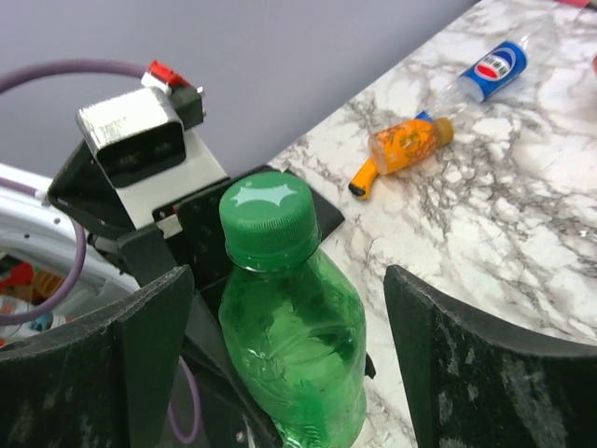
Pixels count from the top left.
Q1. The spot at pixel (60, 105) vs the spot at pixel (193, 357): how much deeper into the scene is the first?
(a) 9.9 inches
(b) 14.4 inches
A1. b

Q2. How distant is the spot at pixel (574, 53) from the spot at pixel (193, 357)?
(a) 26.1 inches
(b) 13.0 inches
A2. a

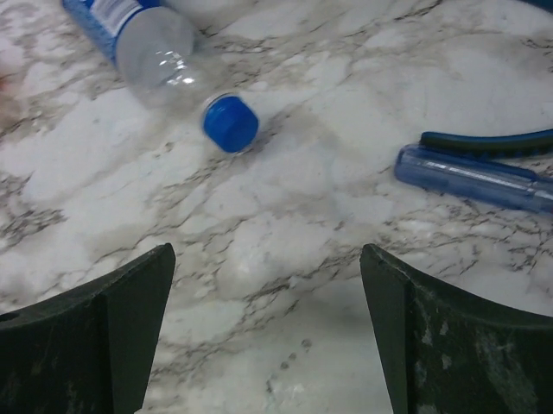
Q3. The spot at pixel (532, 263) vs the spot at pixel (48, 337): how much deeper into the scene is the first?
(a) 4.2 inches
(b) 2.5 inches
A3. a

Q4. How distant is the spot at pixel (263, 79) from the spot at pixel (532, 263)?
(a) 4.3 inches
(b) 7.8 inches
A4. b

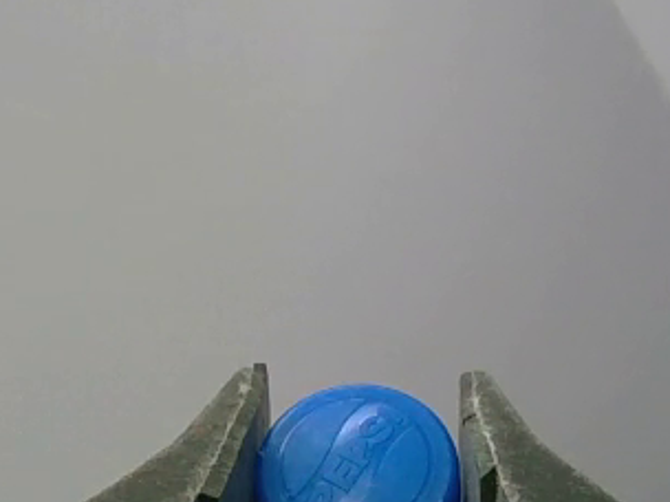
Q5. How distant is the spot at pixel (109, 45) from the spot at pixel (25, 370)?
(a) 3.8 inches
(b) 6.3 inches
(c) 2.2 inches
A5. b

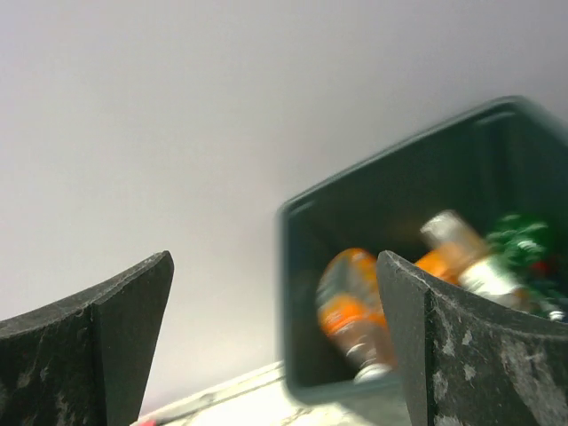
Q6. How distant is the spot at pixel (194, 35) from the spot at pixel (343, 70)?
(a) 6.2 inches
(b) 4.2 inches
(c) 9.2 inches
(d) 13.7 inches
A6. a

